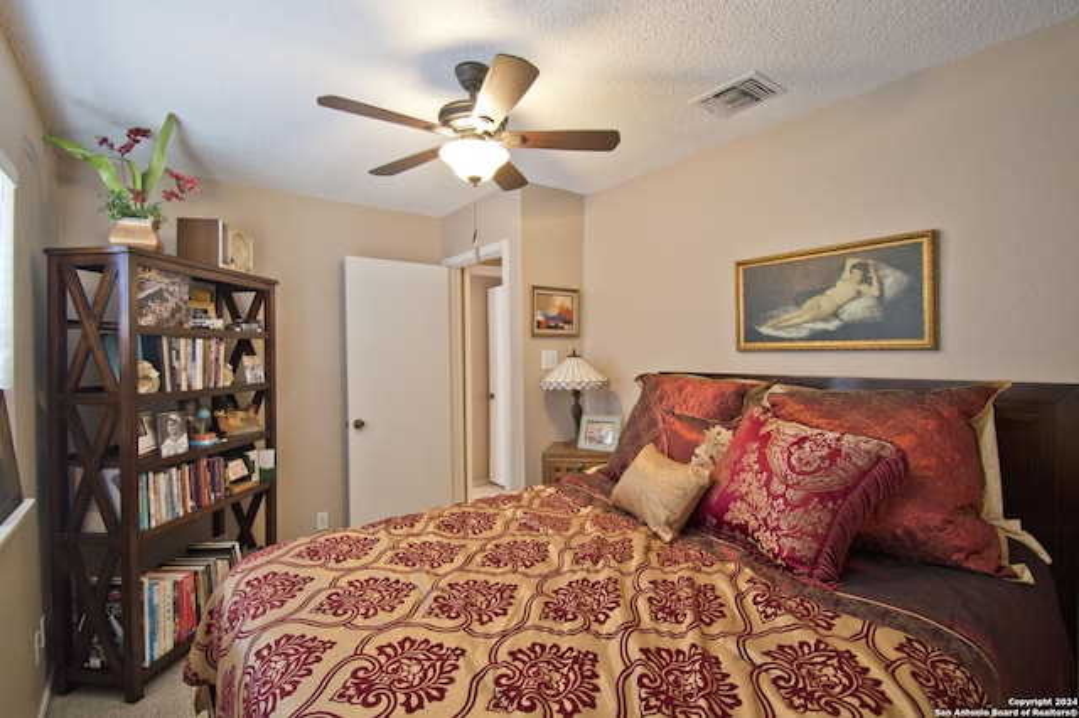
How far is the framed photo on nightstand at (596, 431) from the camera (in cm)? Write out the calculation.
Edge pixels: (578, 433), (620, 433)
Physical size ≈ 25.1 cm
Size in pixels = 620 - 578 = 42 px
Focal length ≈ 480 px
Distance = focal length · physical size / size in pixels = 480 · 25.1 / 42 = 286.9 cm
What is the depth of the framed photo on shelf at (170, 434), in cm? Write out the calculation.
Edge pixels: (172, 411), (172, 456)
Physical size ≈ 20.0 cm
Size in pixels = 456 - 411 = 45 px
Distance = focal length · physical size / size in pixels = 480 · 20.0 / 45 = 213.3 cm
